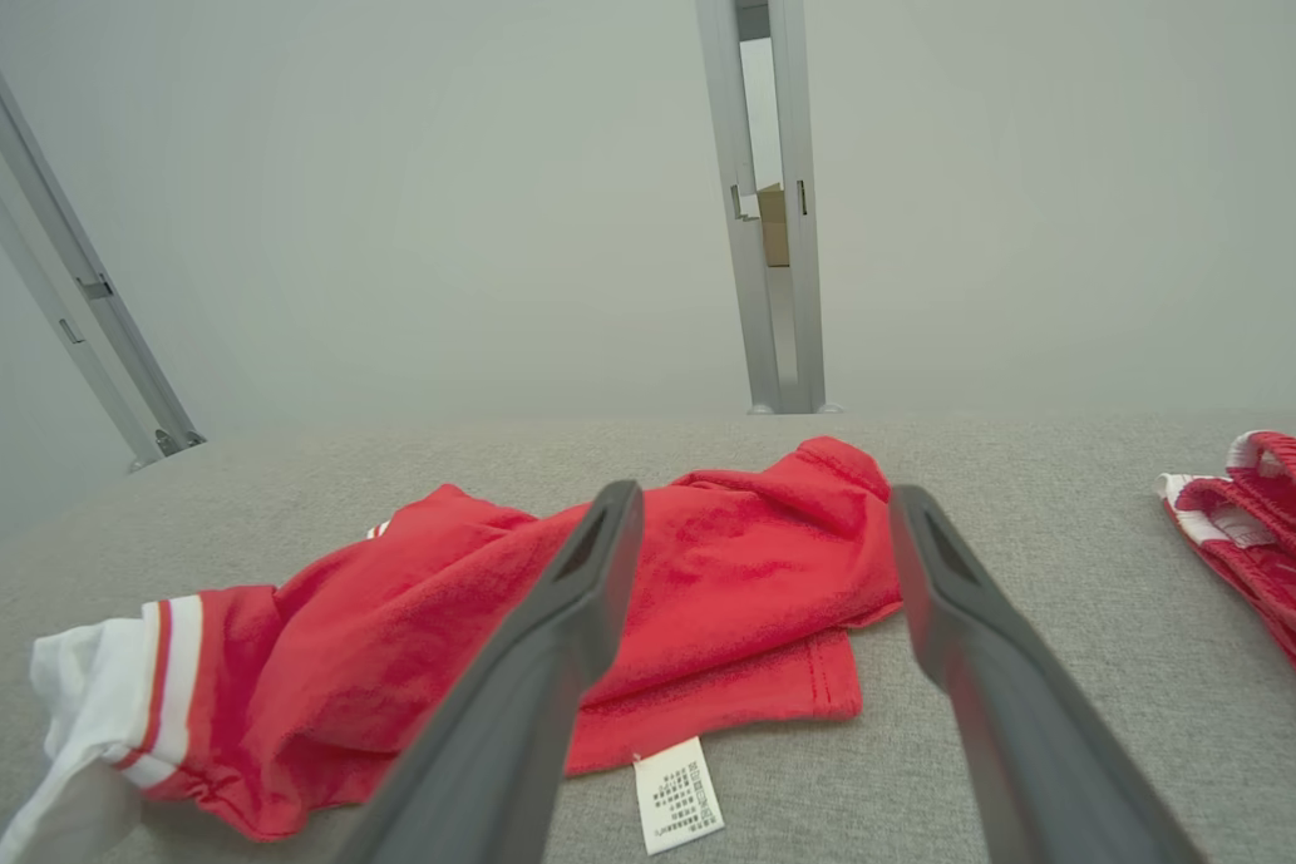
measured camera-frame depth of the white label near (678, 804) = 204 millimetres.
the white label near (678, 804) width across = 25 millimetres.
